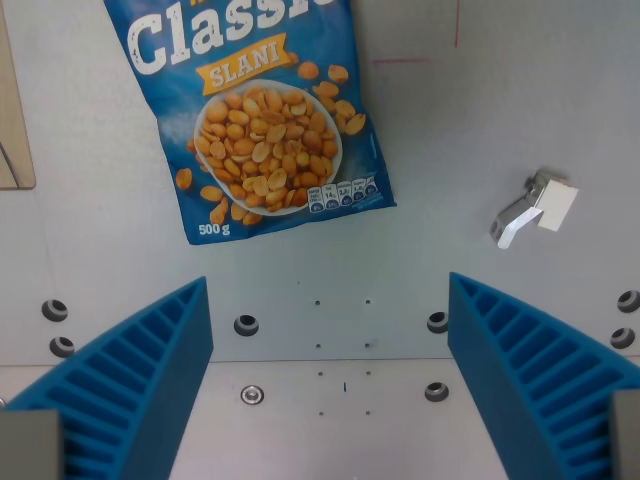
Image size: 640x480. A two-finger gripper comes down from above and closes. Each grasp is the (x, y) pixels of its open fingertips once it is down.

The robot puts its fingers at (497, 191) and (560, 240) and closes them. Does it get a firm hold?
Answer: Yes

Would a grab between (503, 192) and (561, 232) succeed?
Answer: Yes

